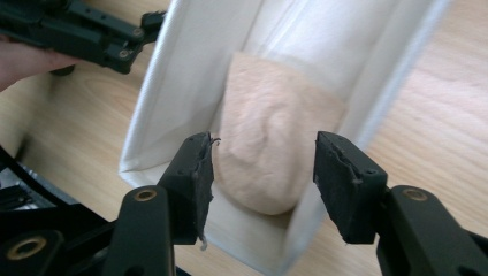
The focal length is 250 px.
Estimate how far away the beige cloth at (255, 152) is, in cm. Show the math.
True span: about 9.7 cm
Opposite edges: (233, 198), (295, 70)
Apparent span = sqrt((295 - 233)^2 + (198 - 70)^2) = 142 px
Depth = focal length * true span / apparent span = 250 * 9.7 / 142 = 17.1 cm
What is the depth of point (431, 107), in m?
0.181
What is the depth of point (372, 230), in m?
0.075
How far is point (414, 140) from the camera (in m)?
0.186
